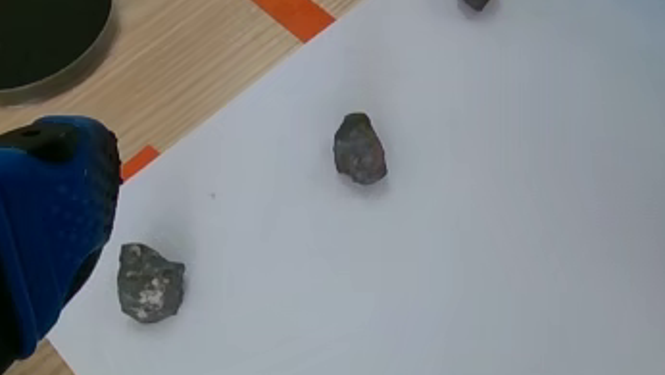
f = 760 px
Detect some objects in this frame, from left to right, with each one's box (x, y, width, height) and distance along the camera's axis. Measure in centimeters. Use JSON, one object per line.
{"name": "dark gray rock", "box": [117, 242, 69, 81], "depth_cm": 26.7}
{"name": "dark gray rock", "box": [332, 112, 56, 73], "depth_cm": 29.3}

